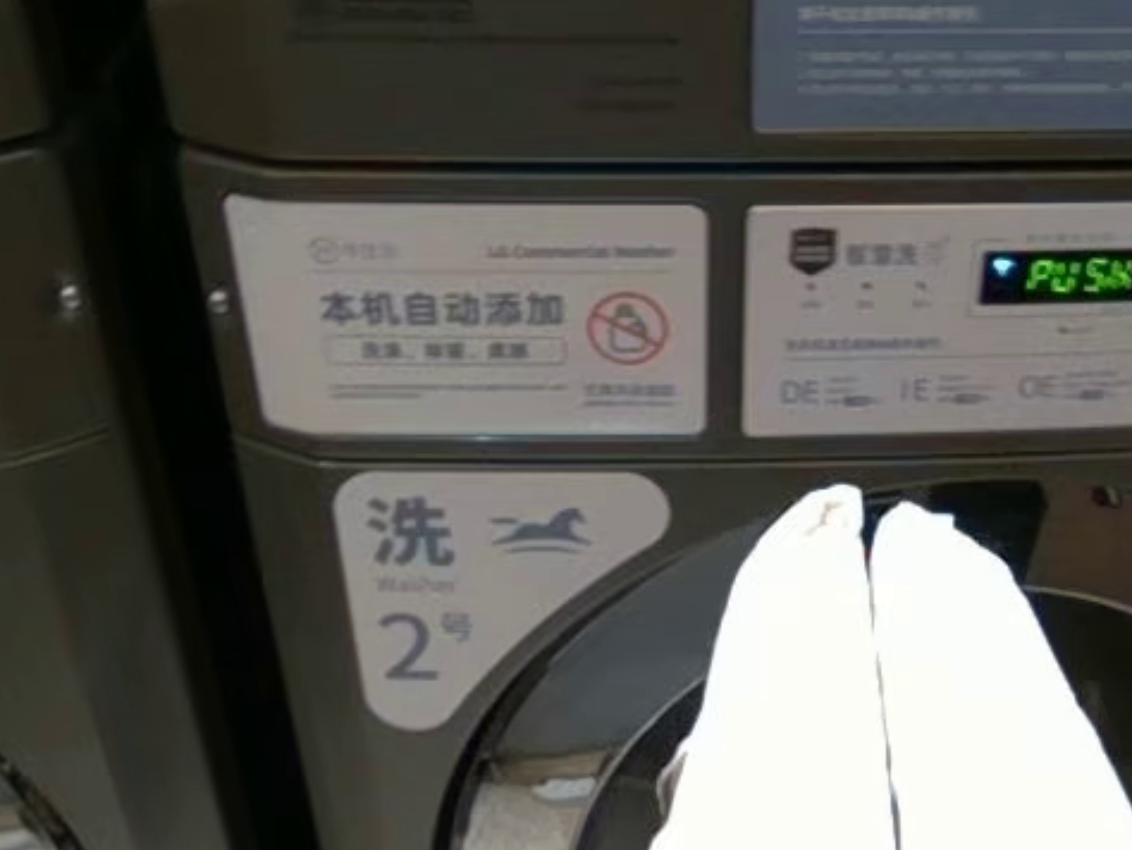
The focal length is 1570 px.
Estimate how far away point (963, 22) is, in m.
0.575
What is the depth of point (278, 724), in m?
0.893
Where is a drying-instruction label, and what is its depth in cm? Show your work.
Location: (450, 323)
Edges: (245, 315), (706, 323)
Span in the image = sqrt((706 - 245)^2 + (323 - 315)^2) = 461 px
Real span: about 18.9 cm
Depth = focal length * real span / span in the image = 1570 * 18.9 / 461 = 64.4 cm
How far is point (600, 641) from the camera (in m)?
0.754
